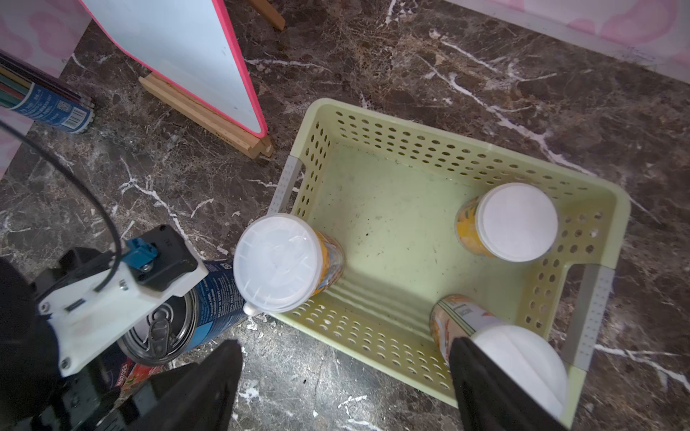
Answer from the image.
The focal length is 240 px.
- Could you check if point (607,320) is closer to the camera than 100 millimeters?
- No.
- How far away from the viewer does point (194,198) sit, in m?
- 0.352 meters.
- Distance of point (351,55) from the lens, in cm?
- 34.3 centimeters.
